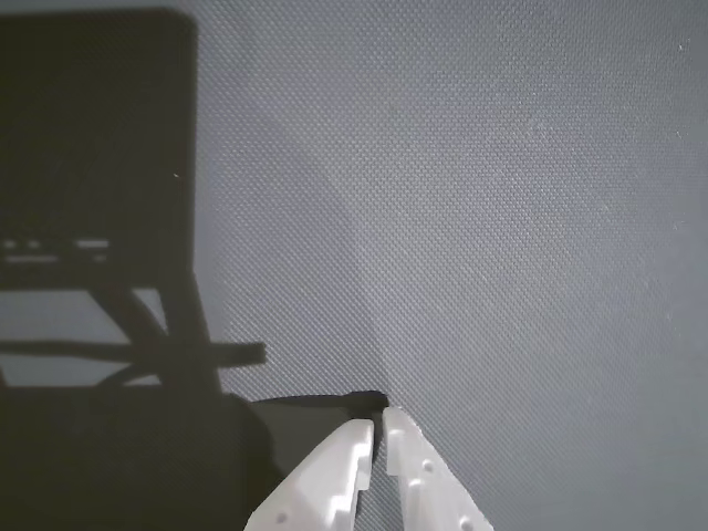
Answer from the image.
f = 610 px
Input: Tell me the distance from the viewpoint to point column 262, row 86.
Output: That's 11.1 cm.
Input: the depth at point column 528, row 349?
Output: 13.0 cm or so.
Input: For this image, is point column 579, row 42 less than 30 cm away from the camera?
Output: Yep.
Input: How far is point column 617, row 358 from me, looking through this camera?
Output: Close to 13.5 cm.
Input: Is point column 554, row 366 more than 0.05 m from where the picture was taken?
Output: Yep.
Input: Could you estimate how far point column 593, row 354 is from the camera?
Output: 13.3 cm or so.
